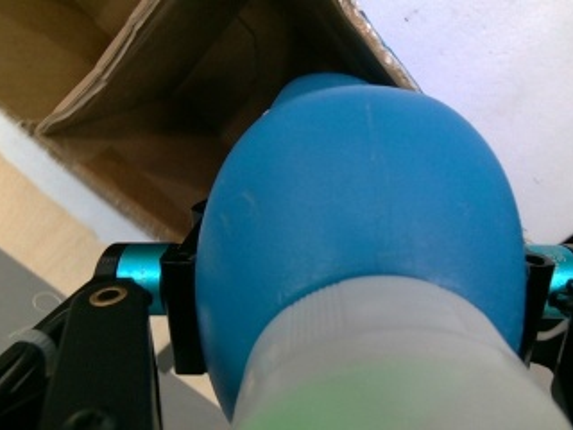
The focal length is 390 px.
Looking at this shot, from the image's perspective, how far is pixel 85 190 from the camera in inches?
12.32

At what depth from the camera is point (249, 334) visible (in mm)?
77

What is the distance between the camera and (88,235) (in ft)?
1.080

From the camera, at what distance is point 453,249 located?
7.5 centimetres

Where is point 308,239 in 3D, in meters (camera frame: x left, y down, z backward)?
(-0.004, 0.005, -0.076)

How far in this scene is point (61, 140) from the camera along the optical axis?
0.423 feet

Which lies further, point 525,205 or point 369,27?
point 525,205

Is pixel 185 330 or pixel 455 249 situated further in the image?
pixel 185 330

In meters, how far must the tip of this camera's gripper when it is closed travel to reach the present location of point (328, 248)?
0.039

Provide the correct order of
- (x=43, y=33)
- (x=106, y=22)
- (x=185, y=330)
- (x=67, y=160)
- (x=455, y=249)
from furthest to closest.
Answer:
(x=106, y=22) → (x=43, y=33) → (x=67, y=160) → (x=185, y=330) → (x=455, y=249)

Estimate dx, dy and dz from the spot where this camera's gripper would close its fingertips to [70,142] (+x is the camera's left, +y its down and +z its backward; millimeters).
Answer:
(87, -32, -20)

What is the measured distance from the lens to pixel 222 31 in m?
0.257

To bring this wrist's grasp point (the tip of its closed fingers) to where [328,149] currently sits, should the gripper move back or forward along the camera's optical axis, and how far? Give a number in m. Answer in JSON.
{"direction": "back", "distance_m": 0.033}

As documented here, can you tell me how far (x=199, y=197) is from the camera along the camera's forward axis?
181mm

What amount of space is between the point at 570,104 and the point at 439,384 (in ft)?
1.021

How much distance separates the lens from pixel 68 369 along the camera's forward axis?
6.5 cm

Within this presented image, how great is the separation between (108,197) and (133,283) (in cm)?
5.5

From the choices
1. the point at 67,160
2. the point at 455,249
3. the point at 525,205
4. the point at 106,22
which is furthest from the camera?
the point at 525,205

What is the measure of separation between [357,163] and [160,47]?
11.5 centimetres

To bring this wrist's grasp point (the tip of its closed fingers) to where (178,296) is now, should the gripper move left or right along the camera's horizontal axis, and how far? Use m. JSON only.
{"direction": "left", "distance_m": 0.042}

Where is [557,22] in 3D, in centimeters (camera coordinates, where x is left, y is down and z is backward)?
(-18.6, -13.2, -25.5)

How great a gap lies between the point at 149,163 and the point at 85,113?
3.6 cm

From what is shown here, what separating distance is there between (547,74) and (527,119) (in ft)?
0.106

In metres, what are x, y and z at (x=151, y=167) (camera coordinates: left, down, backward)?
(0.057, -0.020, -0.166)

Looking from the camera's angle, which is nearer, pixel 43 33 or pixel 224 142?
pixel 43 33

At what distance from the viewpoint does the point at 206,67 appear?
268 millimetres

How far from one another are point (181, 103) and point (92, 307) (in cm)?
21.8
